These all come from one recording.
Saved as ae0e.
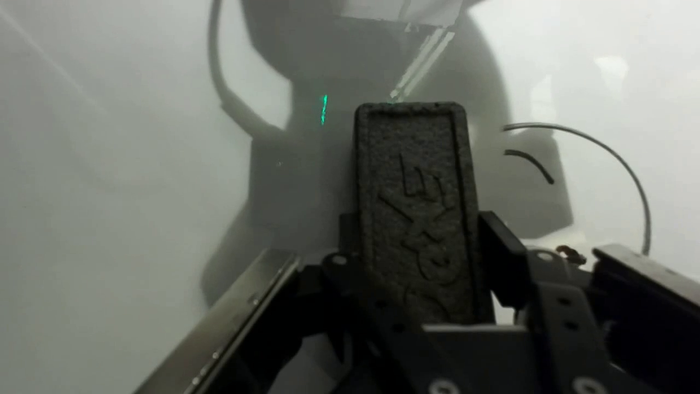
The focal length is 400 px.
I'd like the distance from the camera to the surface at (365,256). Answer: ~151 millimeters
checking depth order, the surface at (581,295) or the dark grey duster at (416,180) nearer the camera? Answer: the surface at (581,295)
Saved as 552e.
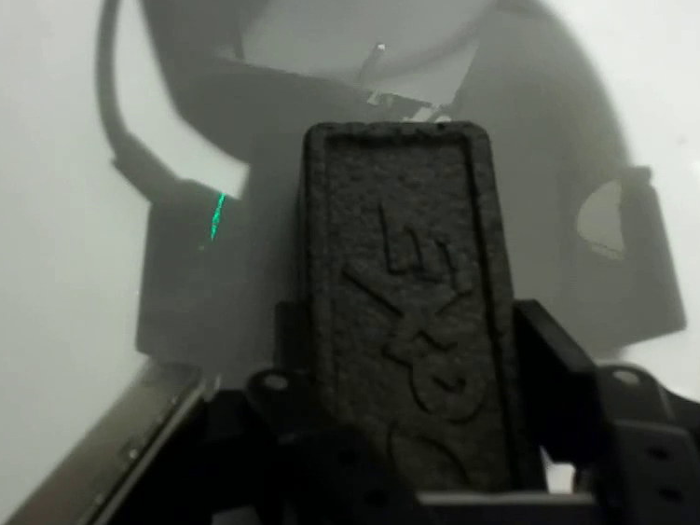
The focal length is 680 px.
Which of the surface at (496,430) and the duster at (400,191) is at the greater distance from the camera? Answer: the duster at (400,191)
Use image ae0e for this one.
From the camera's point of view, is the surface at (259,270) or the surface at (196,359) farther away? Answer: the surface at (259,270)
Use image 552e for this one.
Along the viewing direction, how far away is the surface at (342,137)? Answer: ~181 millimeters
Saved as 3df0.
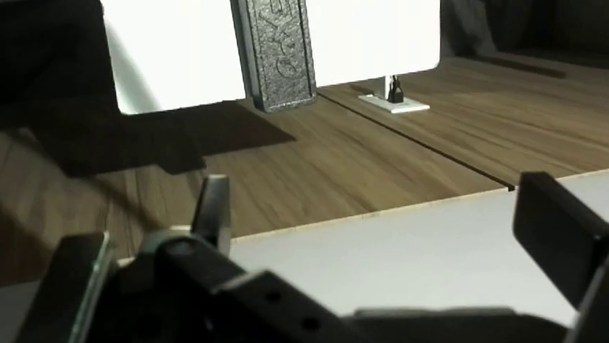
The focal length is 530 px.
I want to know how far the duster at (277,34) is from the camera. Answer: ~415 millimeters
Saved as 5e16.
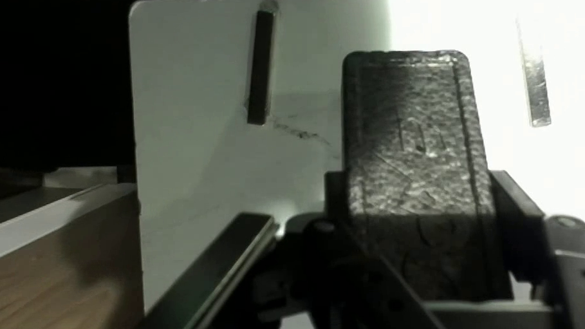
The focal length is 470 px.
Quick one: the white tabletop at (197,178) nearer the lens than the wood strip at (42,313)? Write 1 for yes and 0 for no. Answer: 1
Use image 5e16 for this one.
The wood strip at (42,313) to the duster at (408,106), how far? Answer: ~626 millimeters
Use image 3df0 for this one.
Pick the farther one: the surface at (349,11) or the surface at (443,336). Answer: the surface at (349,11)
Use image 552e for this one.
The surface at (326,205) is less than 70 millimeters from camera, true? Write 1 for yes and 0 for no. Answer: 0
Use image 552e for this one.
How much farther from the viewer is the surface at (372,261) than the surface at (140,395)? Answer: ~54 millimeters
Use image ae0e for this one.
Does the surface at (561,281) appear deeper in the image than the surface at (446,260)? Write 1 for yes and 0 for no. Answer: 0
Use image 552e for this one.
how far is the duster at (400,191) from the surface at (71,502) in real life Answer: ~114 millimeters
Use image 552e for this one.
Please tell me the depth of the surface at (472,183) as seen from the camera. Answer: ~180 millimeters
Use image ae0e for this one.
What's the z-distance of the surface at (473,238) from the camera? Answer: ~154 millimeters
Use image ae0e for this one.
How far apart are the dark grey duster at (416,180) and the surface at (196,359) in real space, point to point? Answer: ~107 millimeters
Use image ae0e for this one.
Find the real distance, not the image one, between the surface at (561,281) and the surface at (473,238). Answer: ~44 millimeters
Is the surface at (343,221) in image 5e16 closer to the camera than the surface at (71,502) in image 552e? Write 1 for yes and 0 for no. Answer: 0
